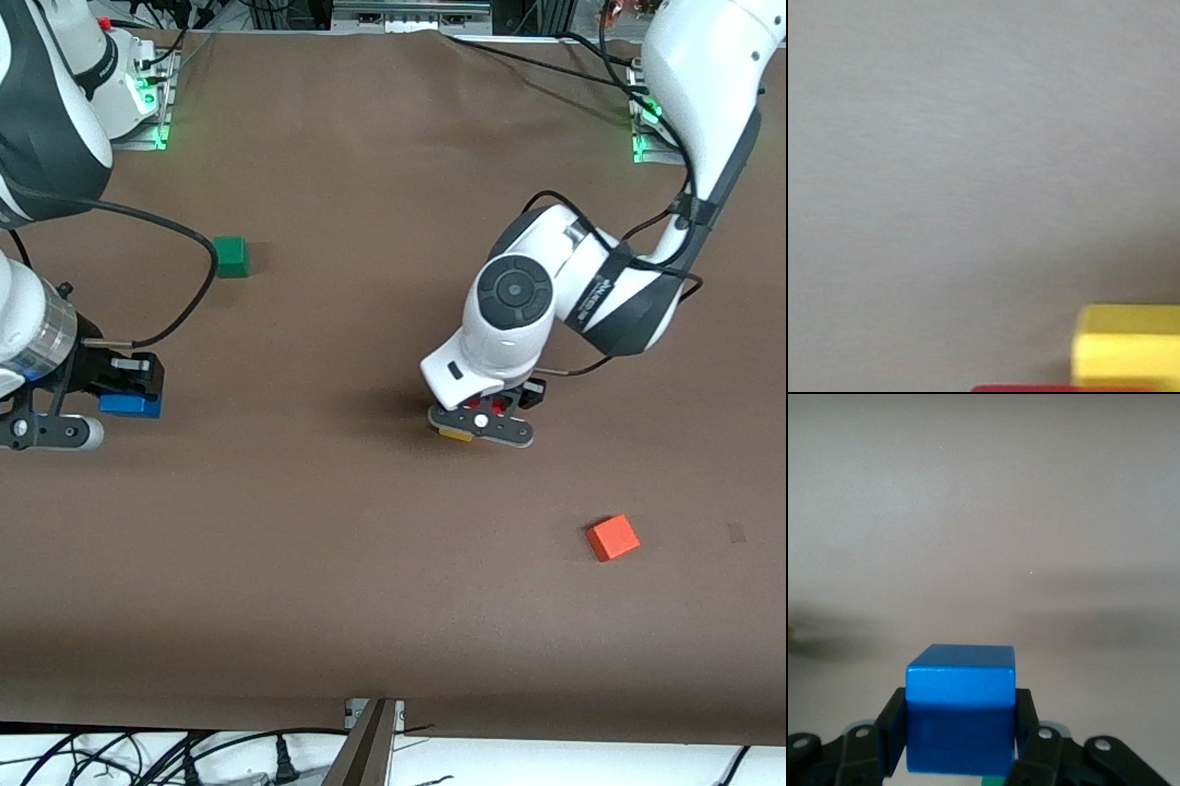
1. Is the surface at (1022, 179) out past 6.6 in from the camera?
yes
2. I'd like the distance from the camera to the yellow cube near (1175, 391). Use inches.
7.3 in
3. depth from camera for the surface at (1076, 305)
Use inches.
9.0 in
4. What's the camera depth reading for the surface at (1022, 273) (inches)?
9.1 in
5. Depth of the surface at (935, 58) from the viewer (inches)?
9.2 in
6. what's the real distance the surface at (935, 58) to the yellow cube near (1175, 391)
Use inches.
4.9 in
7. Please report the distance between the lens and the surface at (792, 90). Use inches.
9.6 in
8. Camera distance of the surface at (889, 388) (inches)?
9.5 in
